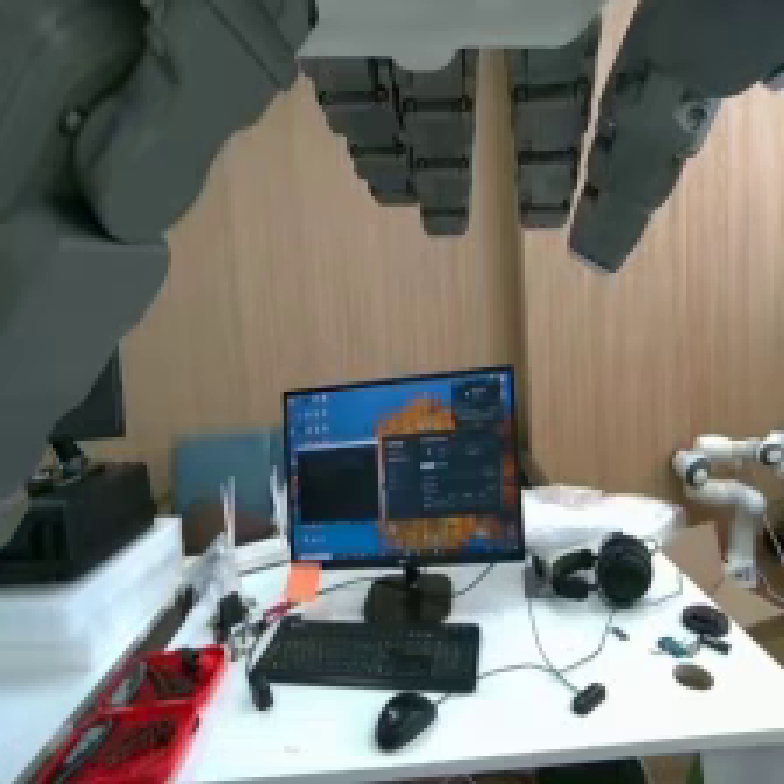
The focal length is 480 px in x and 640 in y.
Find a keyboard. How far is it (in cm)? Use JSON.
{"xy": [418, 656], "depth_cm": 92.4}
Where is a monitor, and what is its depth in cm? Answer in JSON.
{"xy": [411, 474], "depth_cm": 109.6}
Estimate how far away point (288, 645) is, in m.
1.006
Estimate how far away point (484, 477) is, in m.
1.064
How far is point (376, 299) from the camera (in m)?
2.770
